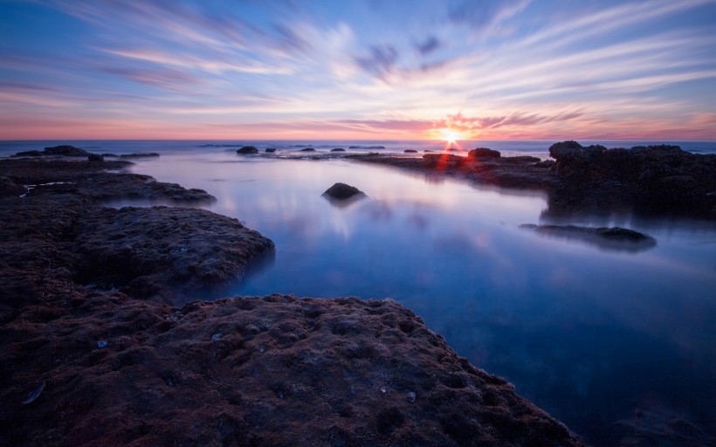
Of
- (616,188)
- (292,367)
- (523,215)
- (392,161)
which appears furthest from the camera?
(392,161)

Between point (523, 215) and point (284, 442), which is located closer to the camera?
point (284, 442)

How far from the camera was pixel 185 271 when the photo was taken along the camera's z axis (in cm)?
612

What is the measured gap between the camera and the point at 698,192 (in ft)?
41.6

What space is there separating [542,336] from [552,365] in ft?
2.30

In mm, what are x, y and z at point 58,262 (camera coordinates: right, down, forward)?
(-5732, 745, 6160)

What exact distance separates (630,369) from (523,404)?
7.83ft

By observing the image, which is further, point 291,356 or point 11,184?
point 11,184

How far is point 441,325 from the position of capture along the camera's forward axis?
5398mm

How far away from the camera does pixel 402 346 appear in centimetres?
380

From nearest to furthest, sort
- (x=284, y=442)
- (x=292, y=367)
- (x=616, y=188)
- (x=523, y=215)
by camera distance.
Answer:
(x=284, y=442)
(x=292, y=367)
(x=523, y=215)
(x=616, y=188)

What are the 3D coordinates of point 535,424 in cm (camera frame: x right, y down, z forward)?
(158, 179, 286)

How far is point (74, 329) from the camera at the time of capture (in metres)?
3.84

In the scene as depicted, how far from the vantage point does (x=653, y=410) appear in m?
3.62

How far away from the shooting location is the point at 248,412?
280 cm

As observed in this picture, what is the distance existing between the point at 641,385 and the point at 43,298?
813cm

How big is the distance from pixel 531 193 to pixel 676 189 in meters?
5.27

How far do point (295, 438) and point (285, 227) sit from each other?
8.98 m

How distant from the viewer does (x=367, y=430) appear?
8.75 feet

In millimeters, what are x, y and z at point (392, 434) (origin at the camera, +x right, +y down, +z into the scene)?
(286, 1748, 2664)

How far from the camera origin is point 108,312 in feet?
14.1

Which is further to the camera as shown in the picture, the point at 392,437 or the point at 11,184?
the point at 11,184

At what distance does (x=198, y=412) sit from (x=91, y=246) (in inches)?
241
